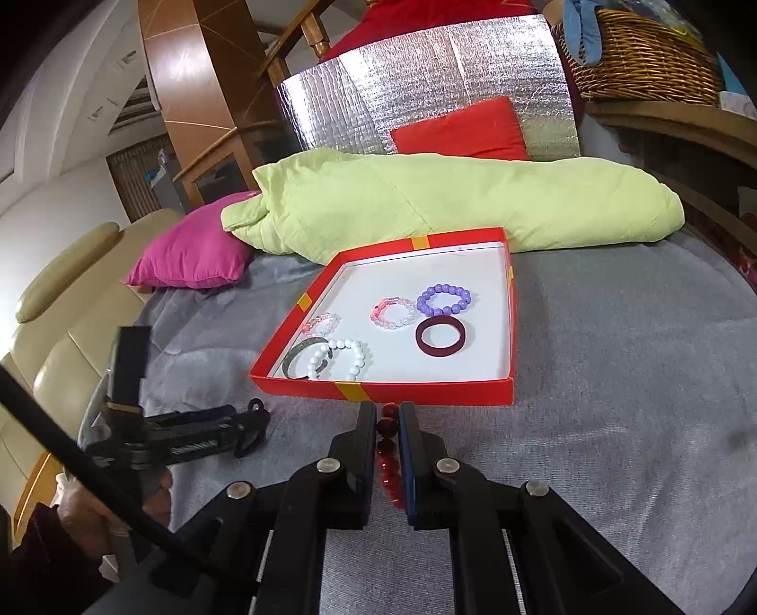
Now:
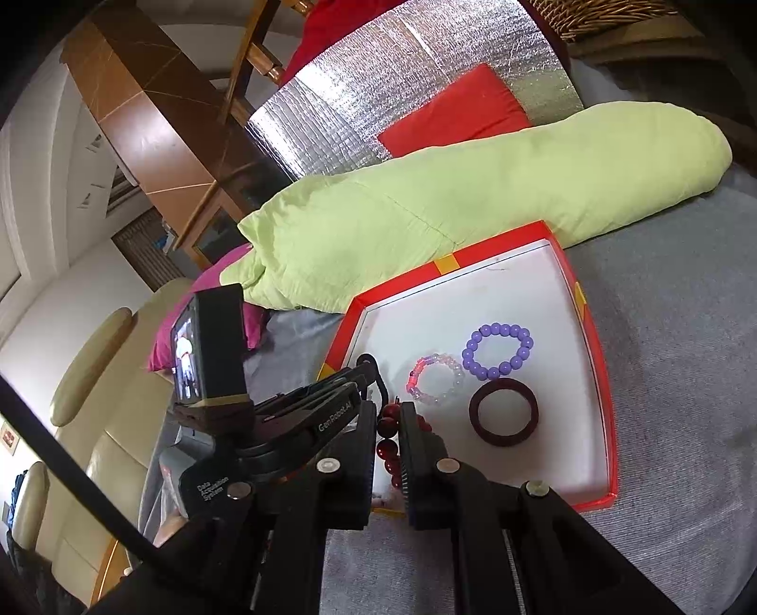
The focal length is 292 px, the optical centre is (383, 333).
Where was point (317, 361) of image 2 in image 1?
[295, 296]
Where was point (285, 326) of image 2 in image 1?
[267, 268]
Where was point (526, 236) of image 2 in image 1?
[486, 236]
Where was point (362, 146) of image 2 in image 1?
[374, 136]
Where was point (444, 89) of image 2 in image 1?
[463, 108]
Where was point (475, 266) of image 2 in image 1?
[442, 249]
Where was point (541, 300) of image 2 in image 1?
[484, 278]
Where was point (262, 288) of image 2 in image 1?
[260, 228]
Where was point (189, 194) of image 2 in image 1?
[206, 133]
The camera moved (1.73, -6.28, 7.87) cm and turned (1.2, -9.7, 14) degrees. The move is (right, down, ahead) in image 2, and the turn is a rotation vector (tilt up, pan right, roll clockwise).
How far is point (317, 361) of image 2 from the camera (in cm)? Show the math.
Match in image 1: (295, 296)
Lens distortion: small
Corrected for the turn = (295, 296) rotated by (-1.2, 9.7, -14) degrees = (341, 319)
Disparity in y = 319 − 361 = -42 px
Pixels from centre = 319 − 333 = -14 px
Depth = (focal length × move down − pixels from centre × move ahead) ÷ disparity = (292 × (-6.28) − (-14) × 7.87) ÷ (-42) = (-1833.76 − (-110.18)) ÷ (-42) = -1723.58 ÷ (-42) = 41.0 cm
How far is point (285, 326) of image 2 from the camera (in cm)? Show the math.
Match in image 1: (267, 268)
Lens distortion: too large to triangulate
Estimated depth ≈ 56.4 cm
